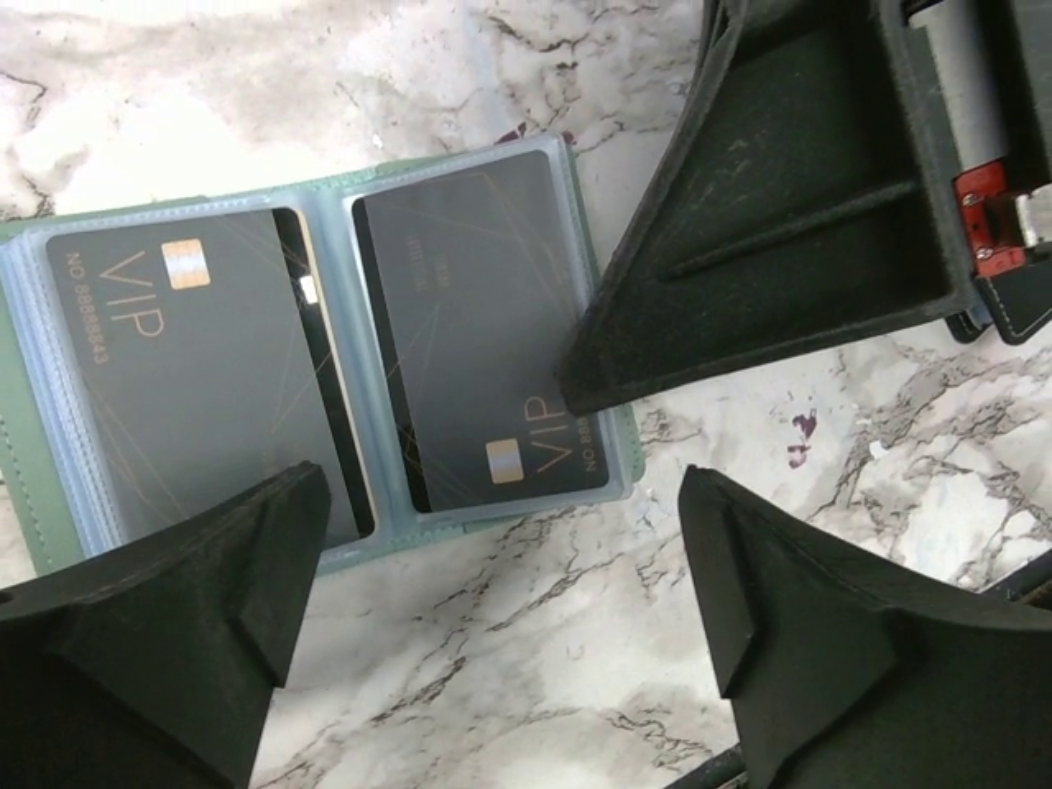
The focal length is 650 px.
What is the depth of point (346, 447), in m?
0.164
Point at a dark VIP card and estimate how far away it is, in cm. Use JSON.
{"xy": [466, 255], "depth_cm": 16.9}
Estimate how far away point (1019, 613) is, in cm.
6.9
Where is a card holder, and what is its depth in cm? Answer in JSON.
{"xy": [129, 341], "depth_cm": 14.5}
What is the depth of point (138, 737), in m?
0.082
